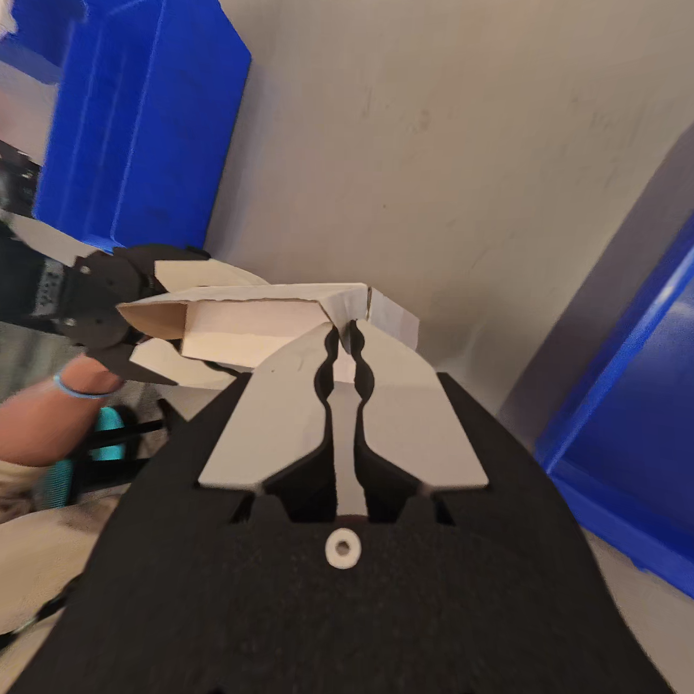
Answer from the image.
Please tell me the depth of point (x=482, y=497) as seen from the camera. [centimetres] Answer in JSON. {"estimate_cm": 6.1}
Depth comparison between point (x=177, y=158) and point (x=652, y=503): which is farther? Answer in JSON. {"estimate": "point (x=177, y=158)"}
How far away does point (x=619, y=271) sit from the point where this was shot? [centimetres] Answer in JSON. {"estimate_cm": 19.0}
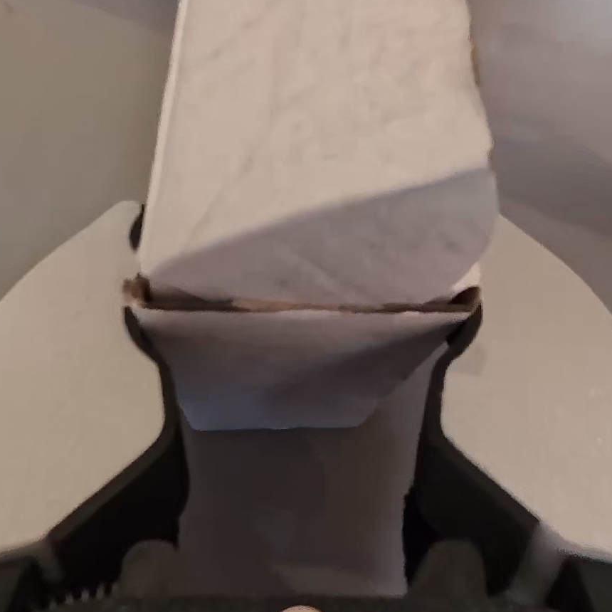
Please tell me the depth of point (x=82, y=476) as seen from the camera. [centimetres] Answer in JSON. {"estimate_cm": 6.9}
Depth comparison between point (x=225, y=50) and point (x=319, y=555): which is farther? Answer in JSON. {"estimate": "point (x=319, y=555)"}
How far away does point (x=438, y=72) sit from the point where this was shot? [centimetres] Answer in JSON. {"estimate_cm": 8.1}
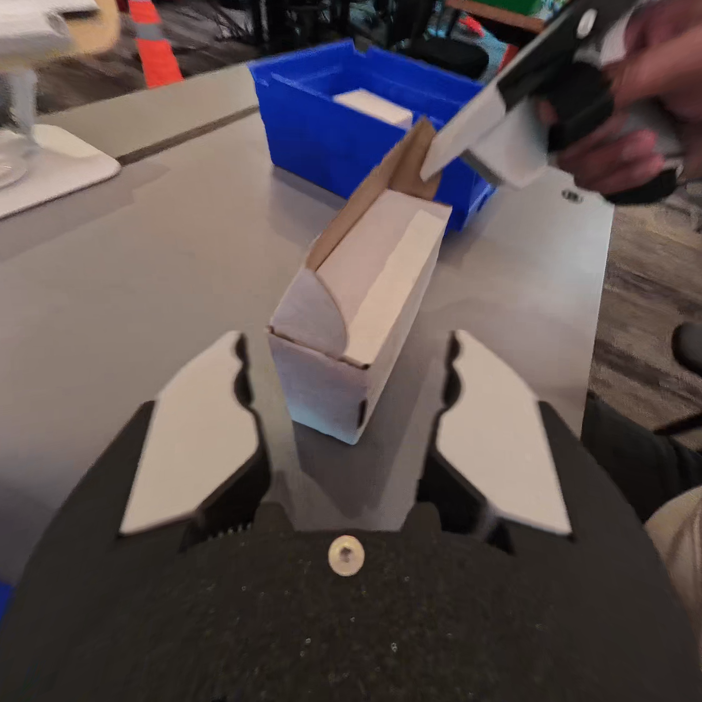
Please tell me the depth of point (x=117, y=51) as seen from the camera. [centimetres] Answer in JSON. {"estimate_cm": 226.6}
Depth comparison between point (x=182, y=196) and point (x=346, y=340): which is farther? Answer in JSON. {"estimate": "point (x=182, y=196)"}
How far away does point (x=578, y=266) sit from the point where this was shot? [centimetres] Answer in JSON. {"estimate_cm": 36.5}
